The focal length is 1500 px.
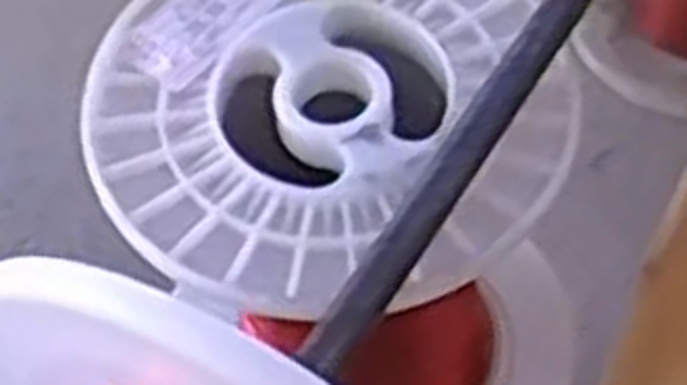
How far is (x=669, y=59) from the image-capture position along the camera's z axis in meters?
1.13

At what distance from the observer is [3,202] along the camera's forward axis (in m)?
1.13

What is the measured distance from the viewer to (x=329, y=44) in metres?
0.63

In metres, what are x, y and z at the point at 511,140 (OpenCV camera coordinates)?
(0.067, -0.021, 0.601)

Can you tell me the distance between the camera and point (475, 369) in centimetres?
77.7

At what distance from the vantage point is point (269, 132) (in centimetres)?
63.7

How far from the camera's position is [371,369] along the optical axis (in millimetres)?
761

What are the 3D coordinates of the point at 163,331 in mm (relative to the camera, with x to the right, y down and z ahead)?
(-51, 40, 436)

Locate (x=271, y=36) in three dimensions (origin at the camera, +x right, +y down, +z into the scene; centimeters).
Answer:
(-3.0, -6.5, 63.1)

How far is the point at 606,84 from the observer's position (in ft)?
3.75

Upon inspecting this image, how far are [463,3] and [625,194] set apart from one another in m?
0.44

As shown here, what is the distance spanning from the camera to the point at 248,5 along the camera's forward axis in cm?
64.9

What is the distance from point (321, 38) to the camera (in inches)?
24.84
